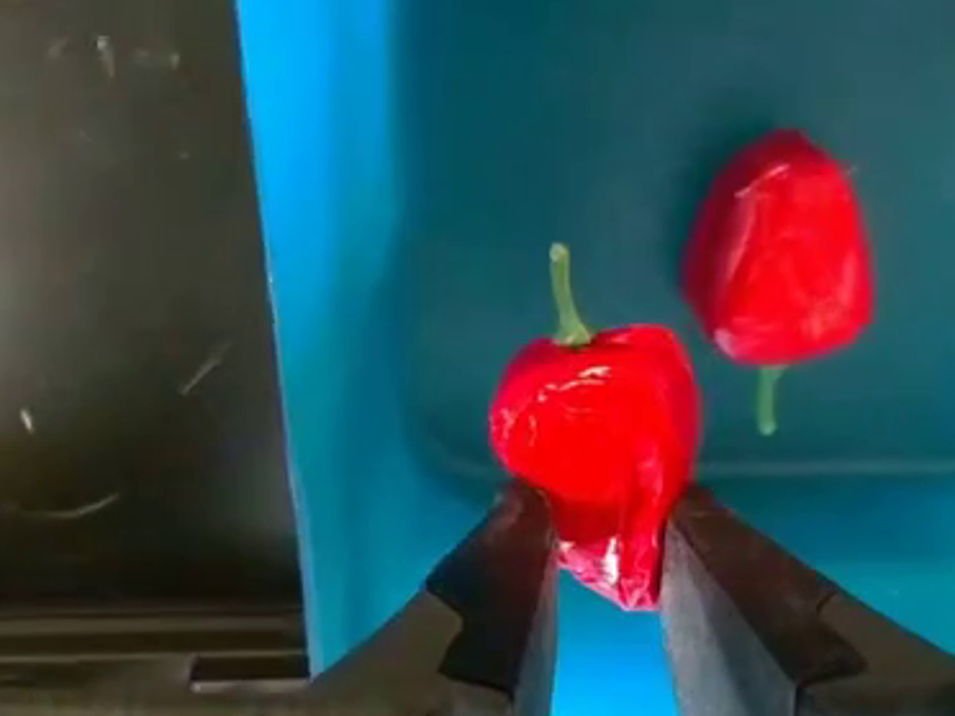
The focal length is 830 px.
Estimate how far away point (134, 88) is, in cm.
13.8
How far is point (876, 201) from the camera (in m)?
0.155
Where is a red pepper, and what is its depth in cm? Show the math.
Pixel: (594, 411)
Endpoints: (493, 399), (694, 453)
Size in pixels = sqrt((694 - 493)^2 + (453 - 399)^2) = 208 px
Physical size: about 2.6 cm
Depth = focal length * physical size / size in pixels = 830 * 2.6 / 208 = 10.4 cm
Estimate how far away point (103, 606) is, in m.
0.187
